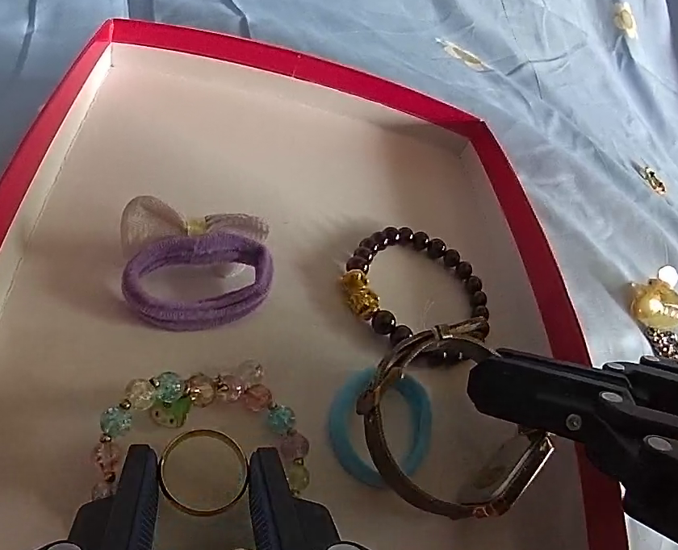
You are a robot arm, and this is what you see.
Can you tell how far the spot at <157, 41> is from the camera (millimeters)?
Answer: Roughly 219 mm.
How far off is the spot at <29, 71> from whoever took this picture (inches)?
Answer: Depth: 8.7 in.
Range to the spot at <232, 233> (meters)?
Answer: Roughly 0.152 m.
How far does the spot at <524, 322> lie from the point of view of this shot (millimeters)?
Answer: Roughly 211 mm from the viewpoint.
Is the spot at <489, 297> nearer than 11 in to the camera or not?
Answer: yes
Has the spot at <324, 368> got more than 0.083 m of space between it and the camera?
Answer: yes
